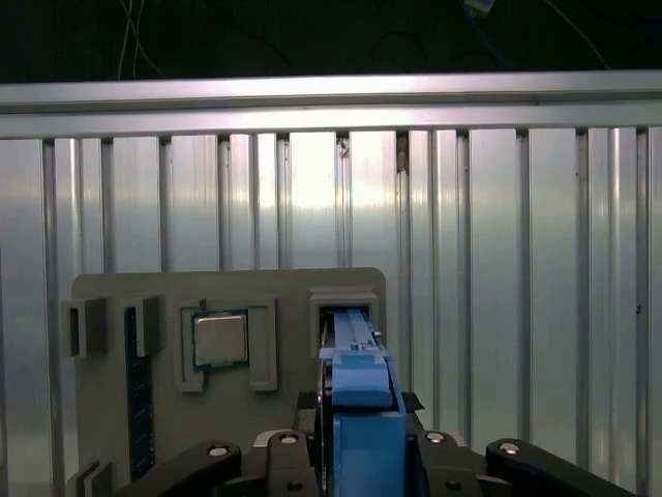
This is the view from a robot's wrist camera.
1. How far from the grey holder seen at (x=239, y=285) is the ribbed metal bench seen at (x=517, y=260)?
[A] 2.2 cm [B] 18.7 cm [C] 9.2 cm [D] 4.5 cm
B
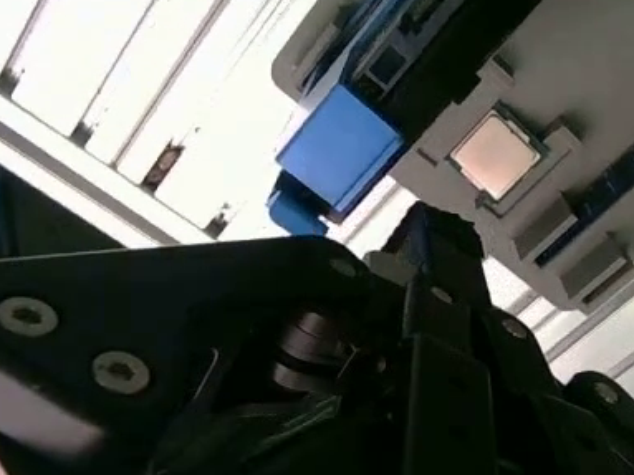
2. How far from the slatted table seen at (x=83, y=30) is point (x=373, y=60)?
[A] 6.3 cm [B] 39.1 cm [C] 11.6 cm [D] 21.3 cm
D
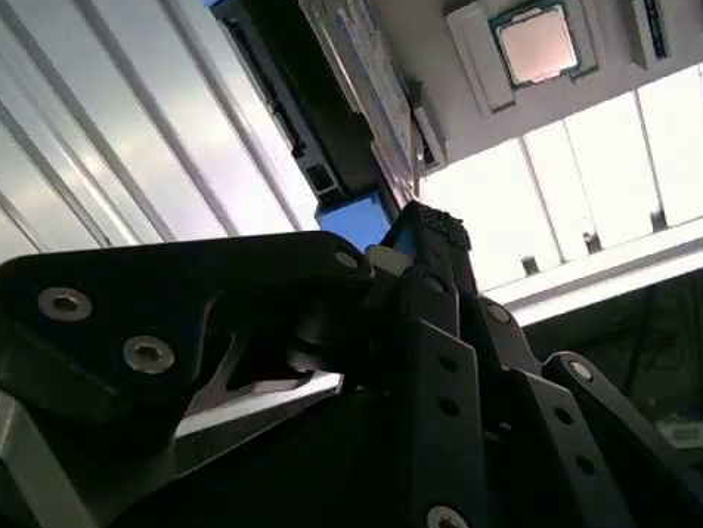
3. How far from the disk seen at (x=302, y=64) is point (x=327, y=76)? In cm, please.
0.7 cm
